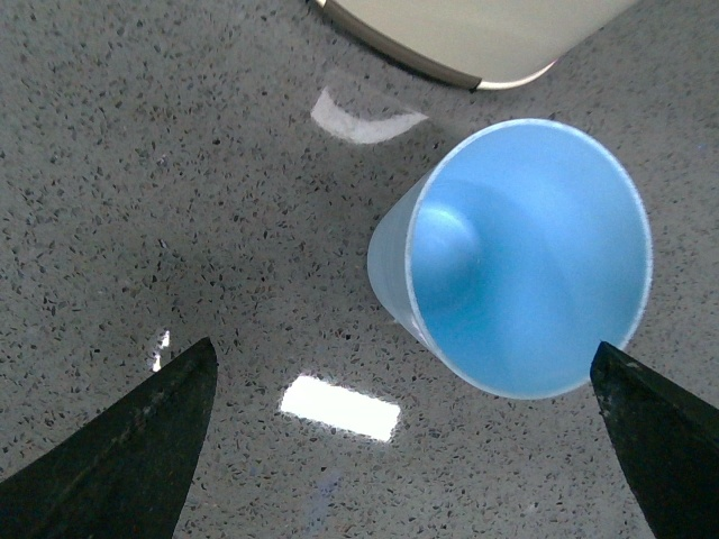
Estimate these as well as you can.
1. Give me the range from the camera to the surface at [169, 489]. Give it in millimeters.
That's 82 millimeters.
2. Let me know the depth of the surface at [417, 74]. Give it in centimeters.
Looks like 20.2 centimeters.
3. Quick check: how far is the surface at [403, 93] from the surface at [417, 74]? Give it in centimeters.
I'd say 1.1 centimeters.
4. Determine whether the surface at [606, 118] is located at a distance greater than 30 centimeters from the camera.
No.
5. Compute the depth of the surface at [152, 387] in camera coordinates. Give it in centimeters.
Estimated at 8.1 centimeters.
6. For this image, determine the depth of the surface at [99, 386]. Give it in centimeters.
It's roughly 17.1 centimeters from the lens.
